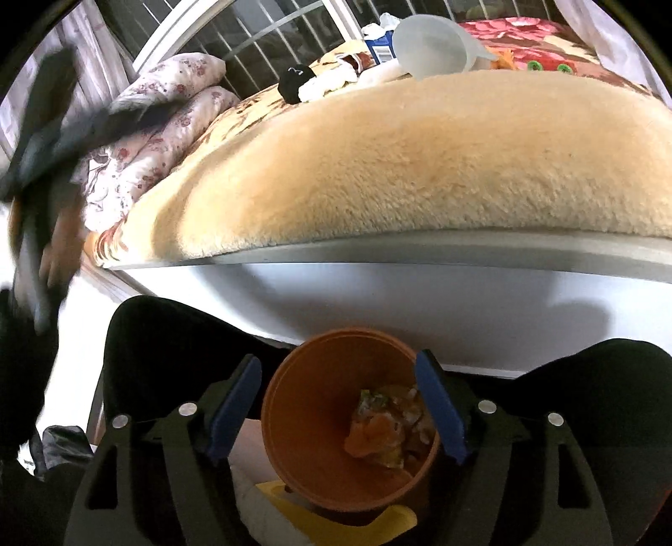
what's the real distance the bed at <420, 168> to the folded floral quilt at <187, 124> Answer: 73.2 cm
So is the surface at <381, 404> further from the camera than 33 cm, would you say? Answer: Yes
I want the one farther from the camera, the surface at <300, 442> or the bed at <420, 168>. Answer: The surface at <300, 442> is deeper.
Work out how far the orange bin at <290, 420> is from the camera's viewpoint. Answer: I'd say 35.8 cm.
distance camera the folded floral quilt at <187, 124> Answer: Depth: 51.0 cm.
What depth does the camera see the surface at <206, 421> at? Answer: It's roughly 6.9 cm from the lens.
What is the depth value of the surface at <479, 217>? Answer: I'd estimate 10.0 cm.
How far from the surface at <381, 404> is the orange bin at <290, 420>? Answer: My estimate is 18.8 cm.
